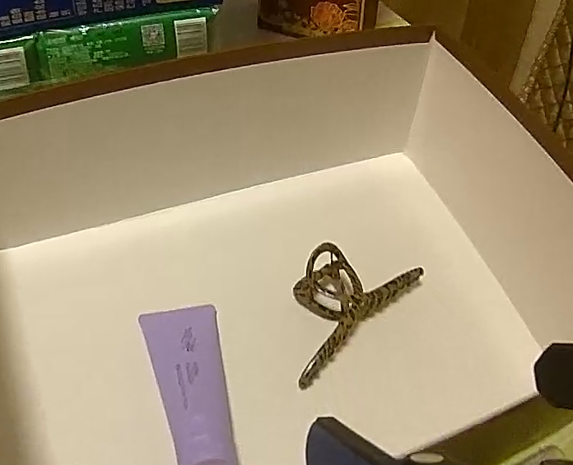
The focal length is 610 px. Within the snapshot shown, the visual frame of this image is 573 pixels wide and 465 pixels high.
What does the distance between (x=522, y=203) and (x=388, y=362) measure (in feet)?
0.438

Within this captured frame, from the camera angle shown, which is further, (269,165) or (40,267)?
(269,165)

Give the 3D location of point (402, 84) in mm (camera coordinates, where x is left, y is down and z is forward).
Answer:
(-87, -106, 432)

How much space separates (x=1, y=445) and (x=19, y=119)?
183 mm

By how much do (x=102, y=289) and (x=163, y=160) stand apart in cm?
9.1

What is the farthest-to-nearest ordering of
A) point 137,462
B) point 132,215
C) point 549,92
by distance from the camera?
point 549,92, point 132,215, point 137,462

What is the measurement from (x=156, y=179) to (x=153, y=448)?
0.175m

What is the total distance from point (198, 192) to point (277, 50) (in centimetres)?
11.5

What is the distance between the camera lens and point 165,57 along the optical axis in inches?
17.10

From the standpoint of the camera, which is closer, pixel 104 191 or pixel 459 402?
pixel 459 402

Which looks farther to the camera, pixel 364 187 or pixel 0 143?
pixel 364 187

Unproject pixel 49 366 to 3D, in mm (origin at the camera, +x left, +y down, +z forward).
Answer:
(136, 78, 331)

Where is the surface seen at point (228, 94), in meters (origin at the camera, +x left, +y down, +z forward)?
(0.034, -0.085, 0.371)

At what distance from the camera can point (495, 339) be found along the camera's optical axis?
385 mm

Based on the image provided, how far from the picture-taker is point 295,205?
43.7 centimetres

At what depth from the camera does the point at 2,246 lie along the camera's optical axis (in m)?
0.376

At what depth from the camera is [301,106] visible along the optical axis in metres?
0.406

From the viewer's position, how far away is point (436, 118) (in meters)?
0.438

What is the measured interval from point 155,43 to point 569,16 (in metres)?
0.727

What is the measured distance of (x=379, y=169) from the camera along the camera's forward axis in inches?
18.64

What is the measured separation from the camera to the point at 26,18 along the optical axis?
0.382 metres

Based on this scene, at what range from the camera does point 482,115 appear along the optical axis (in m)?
0.390

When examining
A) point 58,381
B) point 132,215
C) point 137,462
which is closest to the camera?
point 137,462
